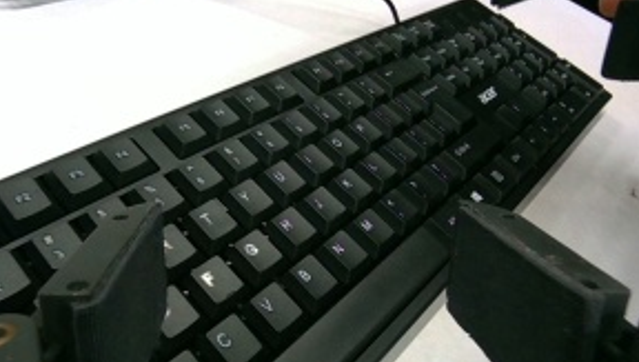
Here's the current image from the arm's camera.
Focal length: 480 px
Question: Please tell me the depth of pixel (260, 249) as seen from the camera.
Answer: 16.7cm

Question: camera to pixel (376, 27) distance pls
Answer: 34.8cm

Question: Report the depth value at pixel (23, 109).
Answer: 19.9cm

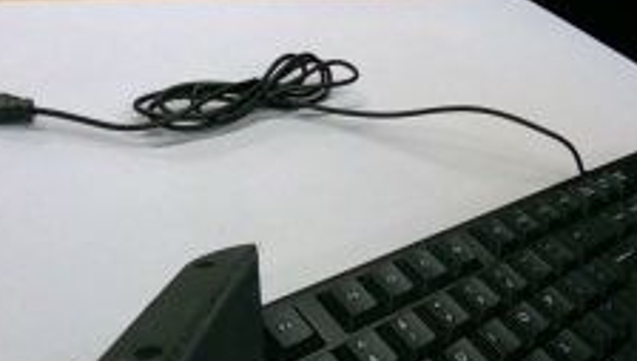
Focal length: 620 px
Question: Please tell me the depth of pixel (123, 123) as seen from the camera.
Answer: 30.1cm

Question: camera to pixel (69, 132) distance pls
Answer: 30.0cm

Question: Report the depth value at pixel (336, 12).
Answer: 49.3cm

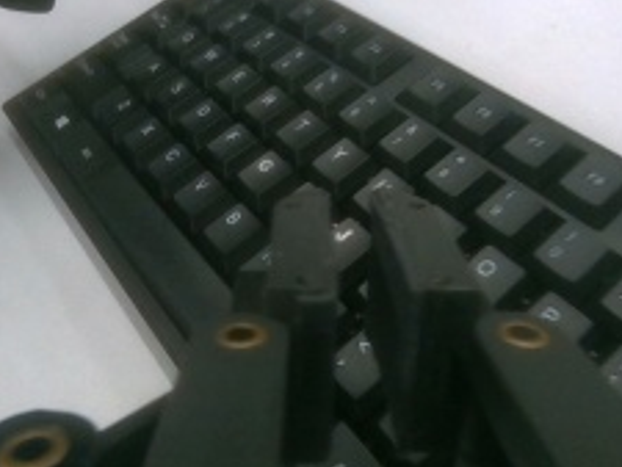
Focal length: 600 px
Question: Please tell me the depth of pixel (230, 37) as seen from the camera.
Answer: 22.8cm

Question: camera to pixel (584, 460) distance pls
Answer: 5.3cm

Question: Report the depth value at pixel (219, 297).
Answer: 16.6cm

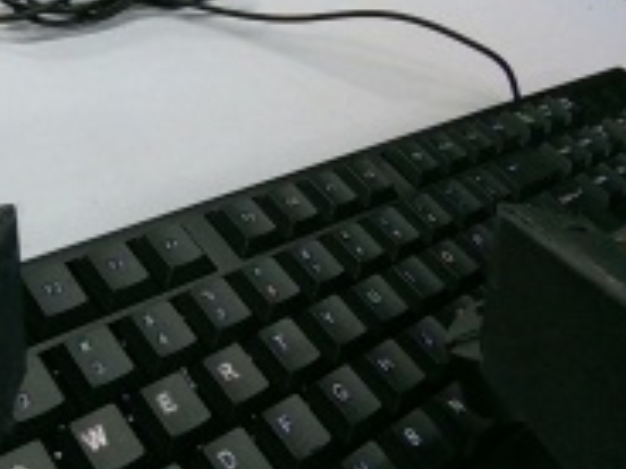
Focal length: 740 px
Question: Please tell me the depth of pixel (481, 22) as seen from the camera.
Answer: 45.9cm

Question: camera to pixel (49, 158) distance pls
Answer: 24.2cm

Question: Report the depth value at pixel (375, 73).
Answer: 36.8cm

